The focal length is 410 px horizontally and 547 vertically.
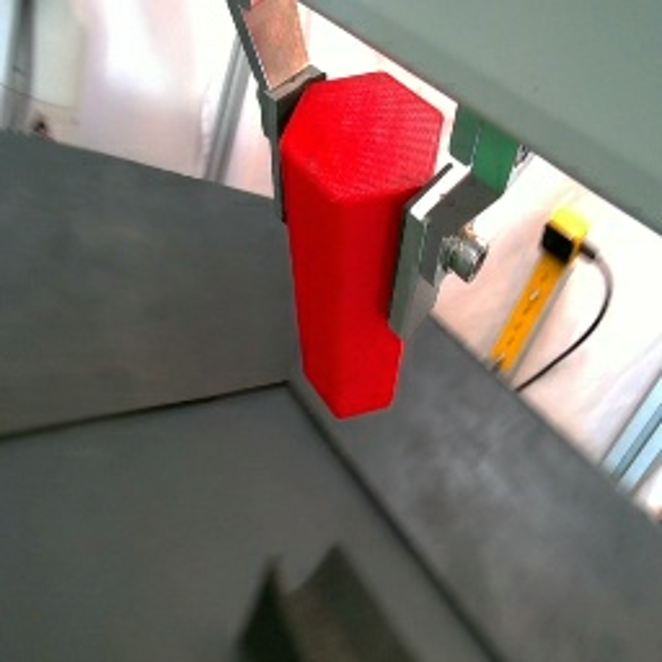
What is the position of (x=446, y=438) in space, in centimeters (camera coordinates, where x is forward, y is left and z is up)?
(50.9, -15.5, -9.9)

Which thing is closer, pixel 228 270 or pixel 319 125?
pixel 319 125

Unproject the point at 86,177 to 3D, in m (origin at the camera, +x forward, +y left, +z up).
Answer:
(0.406, 0.239, 0.119)

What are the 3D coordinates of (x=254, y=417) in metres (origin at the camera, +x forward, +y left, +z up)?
(0.512, 0.086, -0.079)

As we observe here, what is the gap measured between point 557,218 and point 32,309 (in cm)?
58.0

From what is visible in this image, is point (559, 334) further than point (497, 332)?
No

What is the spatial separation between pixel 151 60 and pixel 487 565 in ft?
3.111

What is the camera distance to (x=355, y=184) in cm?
11.1

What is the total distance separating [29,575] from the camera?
0.283 meters

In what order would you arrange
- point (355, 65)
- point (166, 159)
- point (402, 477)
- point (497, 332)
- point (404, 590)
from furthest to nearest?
point (166, 159) > point (355, 65) > point (497, 332) > point (402, 477) > point (404, 590)

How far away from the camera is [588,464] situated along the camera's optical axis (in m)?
0.469

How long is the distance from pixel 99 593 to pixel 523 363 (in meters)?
0.569

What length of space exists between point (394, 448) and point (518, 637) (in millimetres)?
196

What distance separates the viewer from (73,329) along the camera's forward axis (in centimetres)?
38.4

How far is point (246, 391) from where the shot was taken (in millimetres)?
540

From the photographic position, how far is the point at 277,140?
0.133 m

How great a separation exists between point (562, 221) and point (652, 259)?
0.120 m

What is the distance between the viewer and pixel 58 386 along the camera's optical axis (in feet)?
1.215

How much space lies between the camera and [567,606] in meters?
0.415

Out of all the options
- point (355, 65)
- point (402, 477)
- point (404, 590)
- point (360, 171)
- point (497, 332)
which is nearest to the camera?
point (360, 171)

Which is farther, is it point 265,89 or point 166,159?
point 166,159

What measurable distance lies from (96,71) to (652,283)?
98.9cm

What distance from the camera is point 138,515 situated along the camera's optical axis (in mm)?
350
